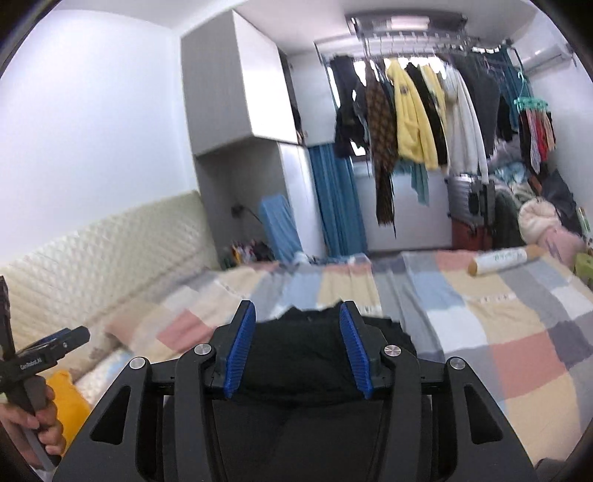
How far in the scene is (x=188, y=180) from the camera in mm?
1323

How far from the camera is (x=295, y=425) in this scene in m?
0.319

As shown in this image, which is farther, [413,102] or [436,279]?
[413,102]

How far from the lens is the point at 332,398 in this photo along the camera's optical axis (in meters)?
0.347

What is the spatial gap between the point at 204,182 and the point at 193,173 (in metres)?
0.102

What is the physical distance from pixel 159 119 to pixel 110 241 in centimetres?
82.7

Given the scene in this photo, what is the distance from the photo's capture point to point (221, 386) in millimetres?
64

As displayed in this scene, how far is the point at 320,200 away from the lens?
7.199ft

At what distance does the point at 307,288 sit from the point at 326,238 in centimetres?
145.7

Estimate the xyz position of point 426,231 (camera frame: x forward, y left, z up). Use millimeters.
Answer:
(2076, -1375, 165)

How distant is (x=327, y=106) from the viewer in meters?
1.823

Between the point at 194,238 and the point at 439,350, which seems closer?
the point at 439,350

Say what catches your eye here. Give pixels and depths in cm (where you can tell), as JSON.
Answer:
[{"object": "checked bedspread", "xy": [482, 326], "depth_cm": 43.2}, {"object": "roll", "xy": [500, 261]}, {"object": "black garment", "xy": [296, 355], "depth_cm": 41.1}, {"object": "orange-yellow cloth", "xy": [70, 400]}]

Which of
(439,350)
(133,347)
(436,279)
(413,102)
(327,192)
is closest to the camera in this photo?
(439,350)

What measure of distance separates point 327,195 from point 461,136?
1.363m

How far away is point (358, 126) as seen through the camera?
1503 mm

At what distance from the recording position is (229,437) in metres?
0.297

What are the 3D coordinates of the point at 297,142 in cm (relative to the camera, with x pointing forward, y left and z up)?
(172.0, -2.8, 84.6)
